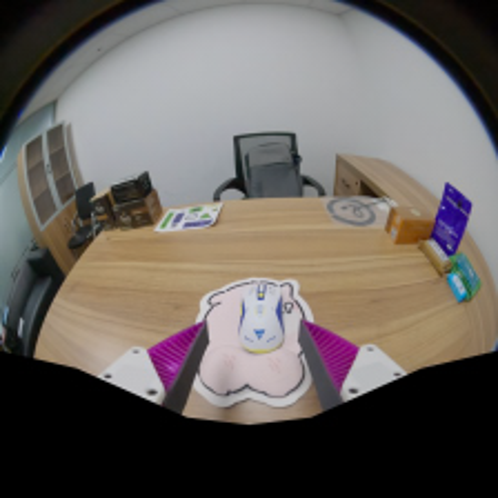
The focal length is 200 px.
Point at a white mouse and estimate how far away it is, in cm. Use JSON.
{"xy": [261, 319], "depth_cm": 25.1}
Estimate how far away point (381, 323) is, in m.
0.251
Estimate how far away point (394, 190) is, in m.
0.651
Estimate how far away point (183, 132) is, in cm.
136.6
